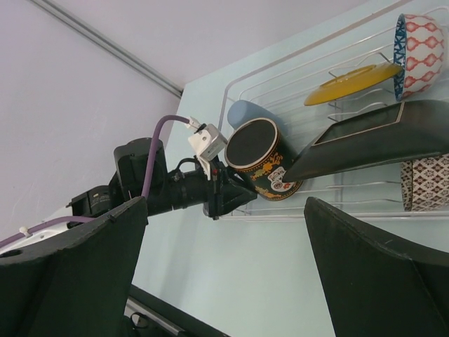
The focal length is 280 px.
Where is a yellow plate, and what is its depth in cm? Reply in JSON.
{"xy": [351, 76], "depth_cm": 40.7}
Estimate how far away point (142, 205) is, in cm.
14.2
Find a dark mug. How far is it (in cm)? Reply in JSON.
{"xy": [263, 158], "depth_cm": 40.4}
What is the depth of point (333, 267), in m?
0.111
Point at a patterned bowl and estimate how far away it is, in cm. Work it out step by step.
Location: (421, 45)
Edges: (419, 15), (419, 91)
Size in pixels = 91 - 15 = 76 px
Actual size ≈ 9.1 cm
Depth = focal length · actual size / size in pixels = 280 · 9.1 / 76 = 33.5 cm
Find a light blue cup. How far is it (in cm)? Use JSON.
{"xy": [242, 112], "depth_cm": 52.4}
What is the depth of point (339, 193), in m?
0.457
